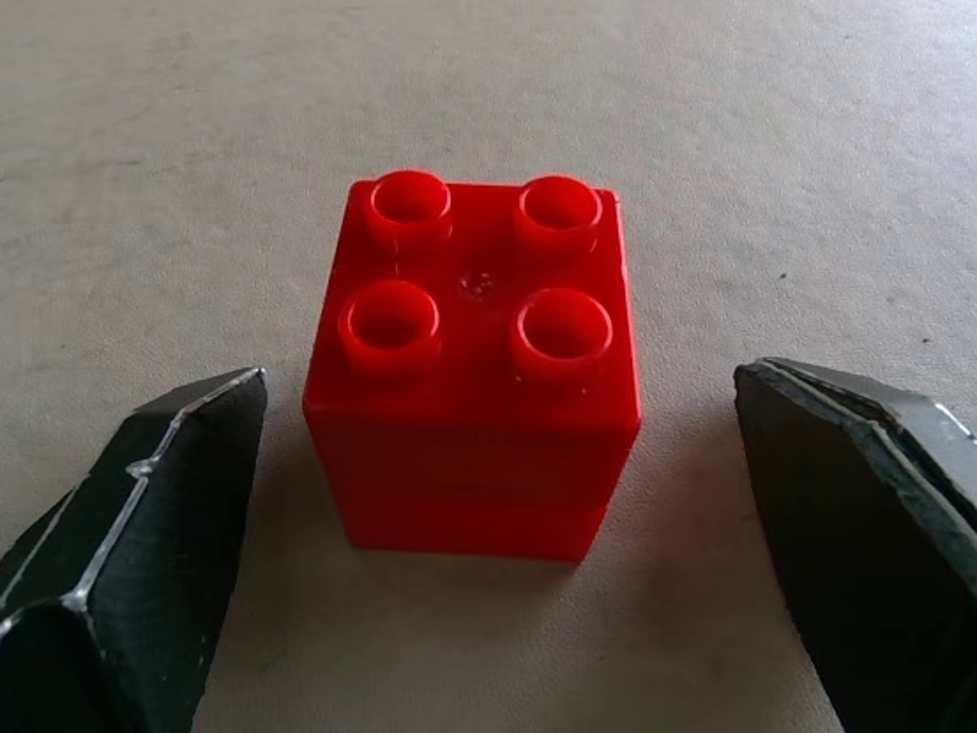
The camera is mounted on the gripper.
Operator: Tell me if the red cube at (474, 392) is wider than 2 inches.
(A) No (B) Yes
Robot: A
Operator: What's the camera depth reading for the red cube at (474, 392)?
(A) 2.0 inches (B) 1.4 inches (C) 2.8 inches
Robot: C
